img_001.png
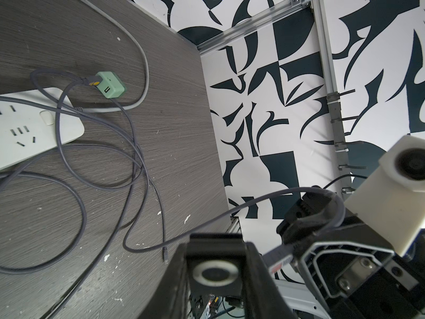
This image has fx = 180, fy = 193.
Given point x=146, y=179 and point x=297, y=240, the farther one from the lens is point x=146, y=179.
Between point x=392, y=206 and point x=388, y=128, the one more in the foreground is point x=392, y=206.
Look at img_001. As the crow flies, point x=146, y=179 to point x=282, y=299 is 15.9 in.
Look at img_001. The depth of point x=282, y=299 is 2.2 in.
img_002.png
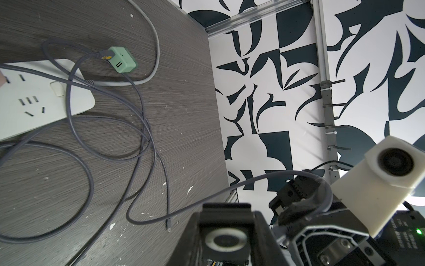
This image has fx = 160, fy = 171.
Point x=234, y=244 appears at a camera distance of 3.0 in.
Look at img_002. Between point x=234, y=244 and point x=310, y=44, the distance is 29.7 in.
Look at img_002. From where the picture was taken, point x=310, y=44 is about 24.2 in away.
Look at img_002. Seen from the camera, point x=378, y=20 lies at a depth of 20.1 in.
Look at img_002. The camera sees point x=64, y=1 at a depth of 11.1 in.
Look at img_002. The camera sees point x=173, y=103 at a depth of 19.6 in.
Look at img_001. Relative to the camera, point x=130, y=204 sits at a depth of 14.8 in.
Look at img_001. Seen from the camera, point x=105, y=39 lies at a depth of 14.5 in.
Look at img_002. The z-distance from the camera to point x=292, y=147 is 27.6 in.
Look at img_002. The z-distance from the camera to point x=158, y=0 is 18.9 in.
